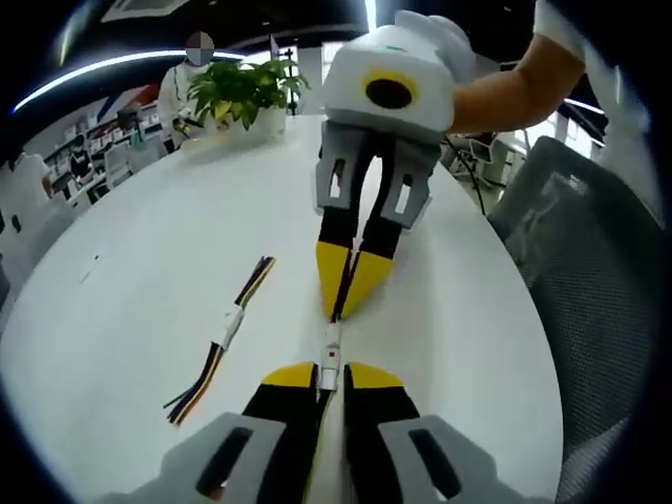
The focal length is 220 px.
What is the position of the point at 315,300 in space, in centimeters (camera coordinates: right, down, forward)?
(-1.4, 3.0, 16.4)

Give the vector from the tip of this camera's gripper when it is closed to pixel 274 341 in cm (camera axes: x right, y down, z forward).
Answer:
(-3.8, 0.4, 1.3)

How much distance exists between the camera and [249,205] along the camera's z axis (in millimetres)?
284

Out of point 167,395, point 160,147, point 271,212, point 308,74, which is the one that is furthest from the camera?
point 308,74

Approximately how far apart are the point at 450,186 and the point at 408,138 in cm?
28.9

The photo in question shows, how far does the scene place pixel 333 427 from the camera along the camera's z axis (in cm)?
9.6

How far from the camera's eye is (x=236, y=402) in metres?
0.103

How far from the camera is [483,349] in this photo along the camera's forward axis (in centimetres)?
12.6

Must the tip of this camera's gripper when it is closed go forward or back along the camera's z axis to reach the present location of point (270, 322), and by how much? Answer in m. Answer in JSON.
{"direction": "forward", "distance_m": 0.024}

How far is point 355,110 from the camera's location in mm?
104

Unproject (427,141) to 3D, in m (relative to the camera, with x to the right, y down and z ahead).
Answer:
(0.060, -0.076, 0.118)

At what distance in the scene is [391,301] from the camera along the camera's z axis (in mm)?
163

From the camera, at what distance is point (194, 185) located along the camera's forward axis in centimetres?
37.4

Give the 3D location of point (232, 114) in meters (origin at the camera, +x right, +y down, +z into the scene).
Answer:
(-0.281, -0.400, 0.466)

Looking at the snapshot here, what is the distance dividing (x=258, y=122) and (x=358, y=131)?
0.578 meters

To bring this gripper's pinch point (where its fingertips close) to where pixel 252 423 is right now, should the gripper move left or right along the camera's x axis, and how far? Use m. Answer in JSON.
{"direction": "left", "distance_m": 0.022}

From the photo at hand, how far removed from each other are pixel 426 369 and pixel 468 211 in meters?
0.256

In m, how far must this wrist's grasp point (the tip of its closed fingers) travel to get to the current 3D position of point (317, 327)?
0.025

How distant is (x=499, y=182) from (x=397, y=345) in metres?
3.749

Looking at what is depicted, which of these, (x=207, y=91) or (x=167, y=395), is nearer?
(x=167, y=395)

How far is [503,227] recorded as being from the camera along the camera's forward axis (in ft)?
0.814

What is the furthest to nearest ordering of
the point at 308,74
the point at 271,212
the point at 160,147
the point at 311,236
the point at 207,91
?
the point at 308,74 > the point at 160,147 > the point at 207,91 > the point at 271,212 > the point at 311,236

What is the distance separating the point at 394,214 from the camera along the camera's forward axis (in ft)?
0.430

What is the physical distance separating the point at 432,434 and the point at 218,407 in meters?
0.118

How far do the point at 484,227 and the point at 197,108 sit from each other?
0.814 m

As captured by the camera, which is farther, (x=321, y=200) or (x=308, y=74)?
(x=308, y=74)

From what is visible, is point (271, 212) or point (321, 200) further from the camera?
point (271, 212)
